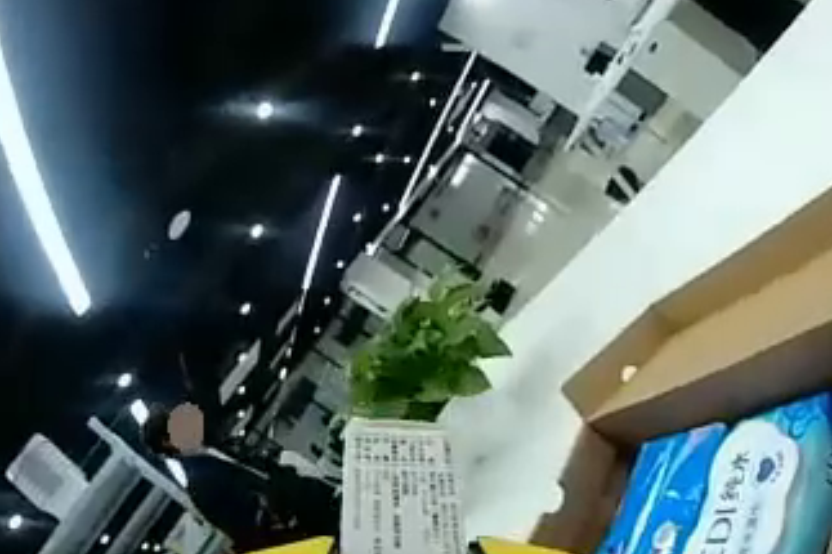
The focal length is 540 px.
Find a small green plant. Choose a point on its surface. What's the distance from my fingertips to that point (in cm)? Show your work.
Where the fingertips would meet: pixel (436, 522), depth ≈ 12.8 cm
Small green plant: pixel (431, 354), depth ≈ 90.0 cm
Ahead = object depth - fingertip depth = 90.0 - 12.8 = 77.2 cm
Right of the fingertips ≈ 5.6 cm
Down from the fingertips ≈ 3.4 cm
Total distance = √(ahead² + right² + down²) = √(77.2² + 5.6² + 3.4²) = 77.5 cm
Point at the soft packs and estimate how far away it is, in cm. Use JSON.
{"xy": [735, 508], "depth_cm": 24.3}
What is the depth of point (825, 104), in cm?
44.7
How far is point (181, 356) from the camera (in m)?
4.641
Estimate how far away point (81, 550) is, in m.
2.374
